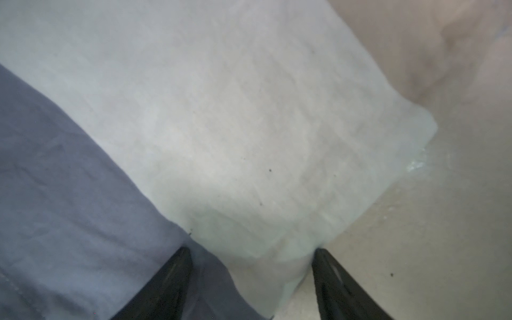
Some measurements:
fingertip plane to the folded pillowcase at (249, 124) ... 0.025 m
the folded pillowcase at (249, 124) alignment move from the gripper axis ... 0.002 m left, then 0.062 m up
